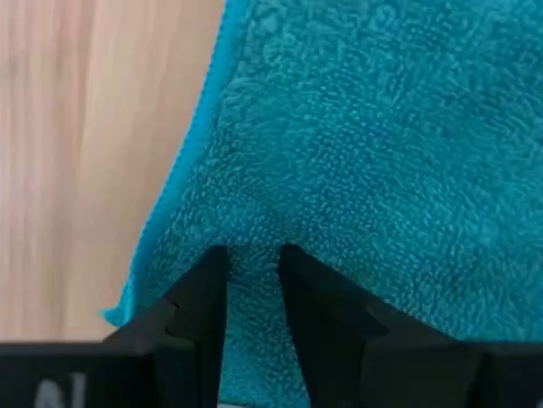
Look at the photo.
Question: Which way is the fluffy blue towel @ <411, 170> from the gripper, left or right?
Answer: Right

